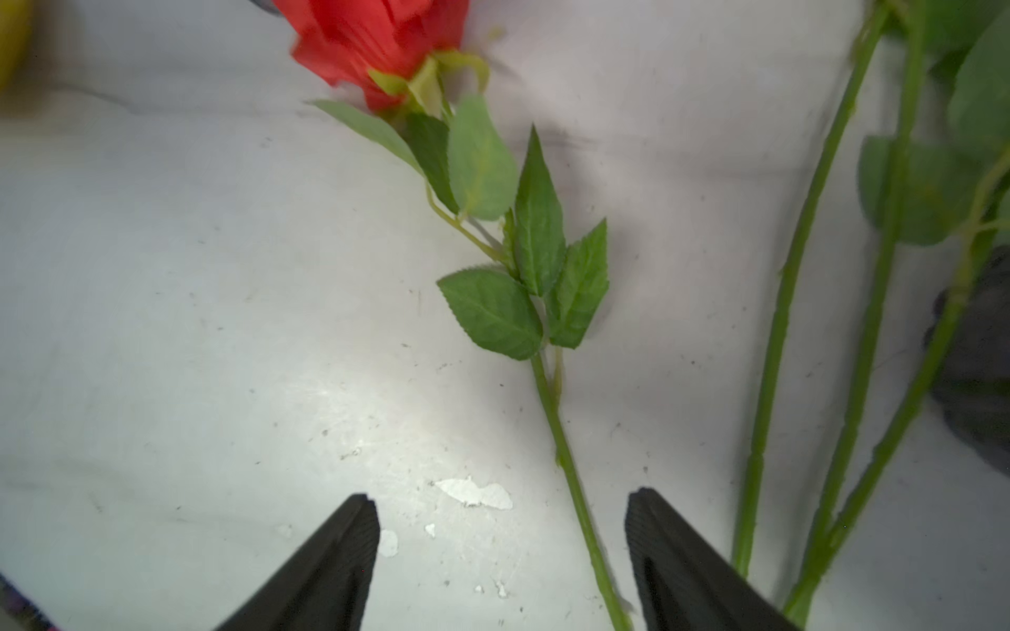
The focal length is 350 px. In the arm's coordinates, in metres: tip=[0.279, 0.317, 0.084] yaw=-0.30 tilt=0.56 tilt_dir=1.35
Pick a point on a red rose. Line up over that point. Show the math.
Red rose: at (355, 36)
Spot straight below the gripper: (508, 443)
Offset right in the picture ≈ -0.053 m
Offset up in the picture ≈ 0.143 m
Picture right, in the arm's axes = (cos(yaw), sin(yaw)) = (cos(-0.30), sin(-0.30)) = (0.955, -0.296)
Picture up, in the arm's axes = (-sin(yaw), cos(yaw)) = (0.296, 0.955)
Move = offset right * picture right + offset up * picture up = -0.053 * (0.955, -0.296) + 0.143 * (0.296, 0.955) = (-0.008, 0.152) m
Goal = tip + move = (0.279, 0.317) + (-0.008, 0.152) = (0.271, 0.469) m
Distance to move = sqrt((-0.008)^2 + 0.152^2) = 0.152 m
Lined up before the move (within 0.02 m)? 0.152 >= 0.02, so no
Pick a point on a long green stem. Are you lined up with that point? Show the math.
Long green stem: at (790, 272)
Spot straight below the gripper: (508, 443)
Offset right in the picture ≈ 0.124 m
Offset up in the picture ≈ 0.072 m
Picture right, in the arm's axes = (cos(yaw), sin(yaw)) = (cos(-0.30), sin(-0.30)) = (0.955, -0.296)
Picture up, in the arm's axes = (-sin(yaw), cos(yaw)) = (0.296, 0.955)
Move = offset right * picture right + offset up * picture up = 0.124 * (0.955, -0.296) + 0.072 * (0.296, 0.955) = (0.140, 0.032) m
Goal = tip + move = (0.279, 0.317) + (0.140, 0.032) = (0.419, 0.349) m
Distance to move = sqrt(0.140^2 + 0.032^2) = 0.144 m
Lined up (within 0.02 m)? 0.144 >= 0.02, so no
